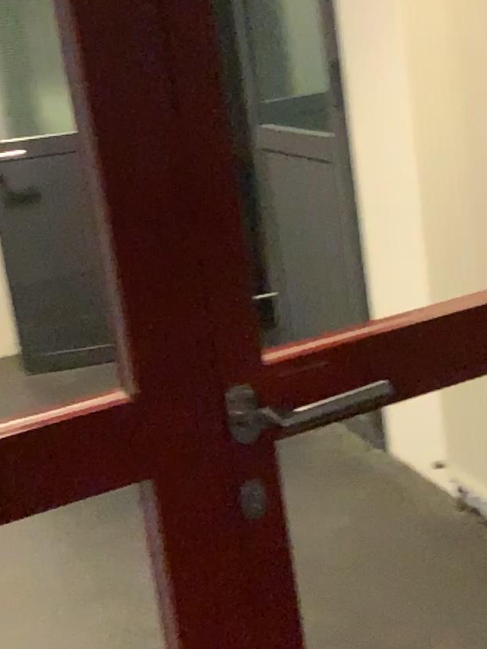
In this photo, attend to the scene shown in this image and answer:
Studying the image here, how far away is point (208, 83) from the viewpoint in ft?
4.21

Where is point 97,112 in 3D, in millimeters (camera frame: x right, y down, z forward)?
(-144, -211, 1234)

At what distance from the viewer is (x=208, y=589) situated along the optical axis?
54.7 inches

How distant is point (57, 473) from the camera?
128 centimetres

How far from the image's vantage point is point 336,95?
3698mm

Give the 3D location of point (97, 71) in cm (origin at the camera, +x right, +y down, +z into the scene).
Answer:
(-14, -25, 122)

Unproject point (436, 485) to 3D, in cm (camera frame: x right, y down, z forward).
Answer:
(57, 47, 364)

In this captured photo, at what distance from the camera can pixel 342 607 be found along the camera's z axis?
3096 mm

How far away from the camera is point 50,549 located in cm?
377

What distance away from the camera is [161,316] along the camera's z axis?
1309 millimetres

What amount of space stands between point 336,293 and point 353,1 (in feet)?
3.43

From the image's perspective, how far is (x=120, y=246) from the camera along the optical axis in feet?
4.20

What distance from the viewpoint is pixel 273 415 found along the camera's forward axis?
1387mm
